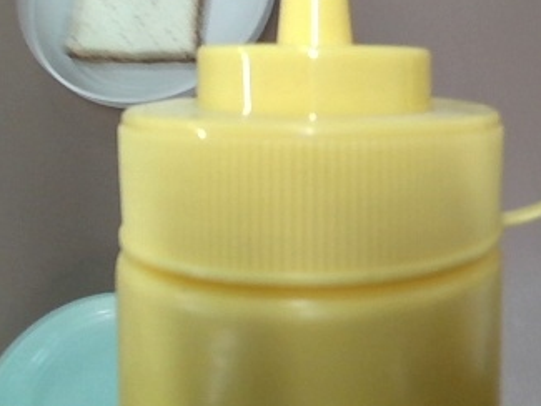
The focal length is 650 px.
distance between point (x=292, y=35) and the bottle near (x=308, y=290): 4.0 centimetres
distance between point (x=325, y=250) and point (x=195, y=331): 2.0 centimetres
distance between point (x=290, y=335) and point (x=440, y=313): 2.0 centimetres
